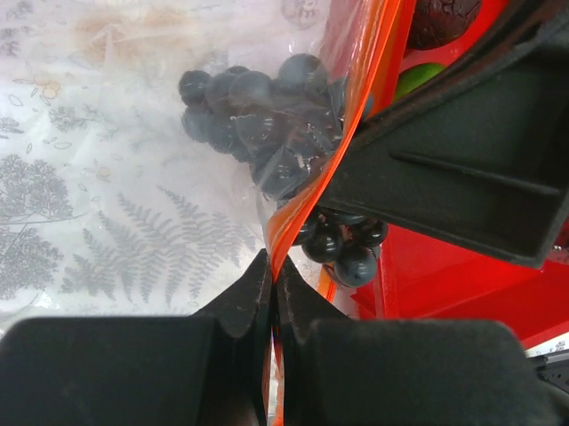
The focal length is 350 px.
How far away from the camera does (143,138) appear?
0.262 meters

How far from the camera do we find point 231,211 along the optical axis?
0.293m

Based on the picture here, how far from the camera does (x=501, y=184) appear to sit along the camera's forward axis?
0.361 ft

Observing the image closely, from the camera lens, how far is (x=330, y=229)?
146 millimetres

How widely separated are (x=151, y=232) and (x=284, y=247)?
0.187 meters

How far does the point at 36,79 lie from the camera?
9.20 inches

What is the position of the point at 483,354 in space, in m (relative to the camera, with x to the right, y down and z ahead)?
(0.018, 0.012, 0.031)

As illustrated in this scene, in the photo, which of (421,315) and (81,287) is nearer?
(81,287)

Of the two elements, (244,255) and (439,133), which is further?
(244,255)

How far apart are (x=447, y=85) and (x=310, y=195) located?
54 millimetres

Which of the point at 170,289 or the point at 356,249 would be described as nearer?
the point at 356,249

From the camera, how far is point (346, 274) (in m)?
0.149

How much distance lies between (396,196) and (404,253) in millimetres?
251

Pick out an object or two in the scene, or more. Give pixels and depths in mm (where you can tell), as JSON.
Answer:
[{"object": "dark red ball", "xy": [440, 18], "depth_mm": 250}, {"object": "zipper strip", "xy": [356, 106]}, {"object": "grapes", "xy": [258, 115]}]

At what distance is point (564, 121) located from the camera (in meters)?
0.100

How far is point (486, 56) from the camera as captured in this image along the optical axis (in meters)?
0.104

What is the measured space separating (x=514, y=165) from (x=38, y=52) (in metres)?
0.281

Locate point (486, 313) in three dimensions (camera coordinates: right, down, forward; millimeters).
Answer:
(223, 104, 367)
